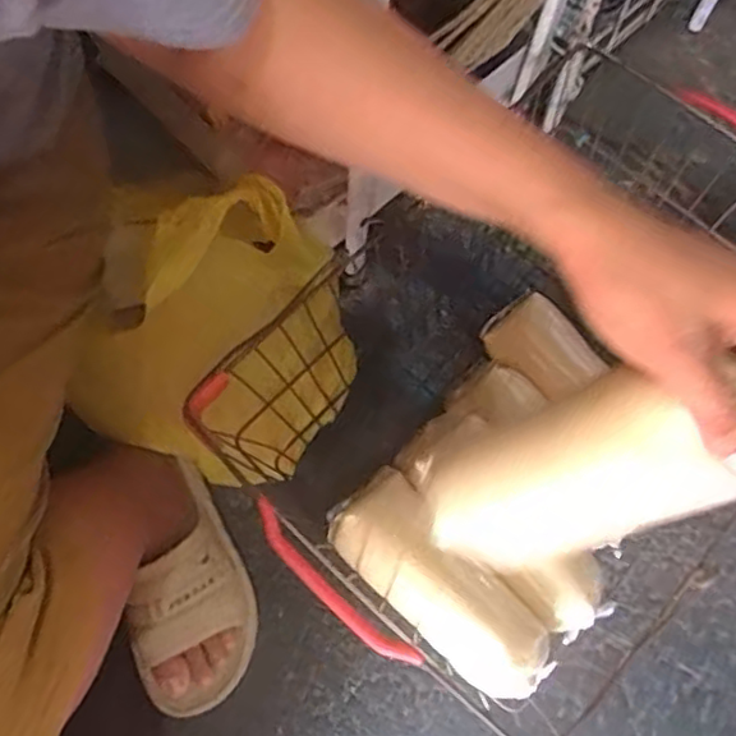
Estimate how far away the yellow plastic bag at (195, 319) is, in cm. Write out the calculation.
Opposite edges: (234, 185), (234, 486)
True span ~ 22.7 cm
Apparent span = 486 - 185 = 301 px
Focal length ~ 750 px
Distance = focal length * true span / apparent span = 750 * 22.7 / 301 = 56.6 cm
